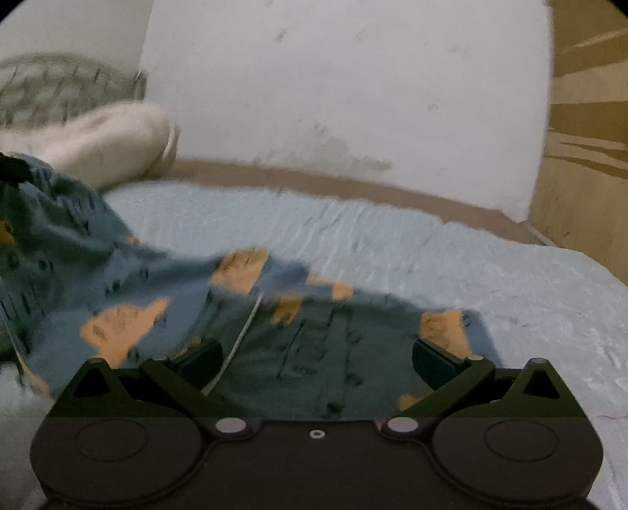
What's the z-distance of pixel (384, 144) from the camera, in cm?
124.4 cm
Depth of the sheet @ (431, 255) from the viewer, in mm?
399 mm
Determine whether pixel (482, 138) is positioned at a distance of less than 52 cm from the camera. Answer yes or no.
No
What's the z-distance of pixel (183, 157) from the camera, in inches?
56.8 in
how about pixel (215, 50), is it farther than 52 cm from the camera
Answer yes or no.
Yes
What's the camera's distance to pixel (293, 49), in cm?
115.5 cm
